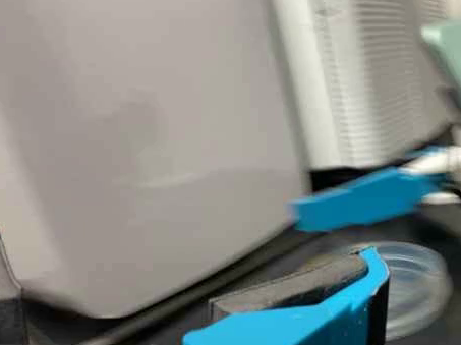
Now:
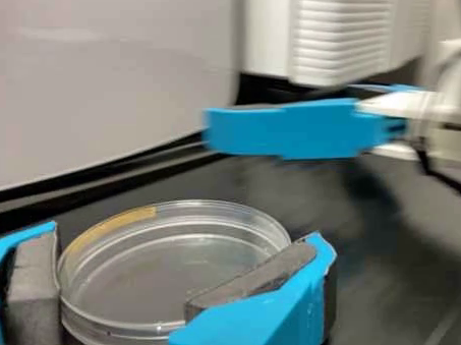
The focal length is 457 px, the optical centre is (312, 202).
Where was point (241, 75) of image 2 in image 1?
[310, 173]
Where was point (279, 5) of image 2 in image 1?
[326, 114]
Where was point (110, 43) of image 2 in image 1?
[216, 177]
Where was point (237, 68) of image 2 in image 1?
[304, 168]
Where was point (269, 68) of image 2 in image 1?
[329, 161]
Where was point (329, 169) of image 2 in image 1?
[398, 227]
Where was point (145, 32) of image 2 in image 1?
[237, 163]
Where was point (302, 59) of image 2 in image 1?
[355, 148]
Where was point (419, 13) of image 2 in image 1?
[444, 83]
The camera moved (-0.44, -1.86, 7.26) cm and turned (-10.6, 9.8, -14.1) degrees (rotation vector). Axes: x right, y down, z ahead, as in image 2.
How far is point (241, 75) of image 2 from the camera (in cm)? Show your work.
Same point in image 1: (310, 173)
Lens distortion: small
Without the rotation = (310, 173) rotated by (10.6, -9.8, 14.1) degrees = (249, 76)
Disparity in x = 249 − 241 = 8 px, too small to triangulate
Depth by eye ≈ 40.9 cm
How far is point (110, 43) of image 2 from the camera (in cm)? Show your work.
Same point in image 1: (216, 177)
Lens distortion: small
Without the rotation = (216, 177) rotated by (10.6, -9.8, 14.1) degrees = (147, 52)
Disparity in x = 147 − 110 = 37 px
Pixels from centre = 147 − 312 = -165 px
Depth = (focal length × move right − pixels from centre × move ahead) ÷ disparity = (457 × (-0.44) − (-165) × 7.26) ÷ 37 = (-201.08 − (-1197.9)) ÷ 37 = 996.82 ÷ 37 = 26.9 cm
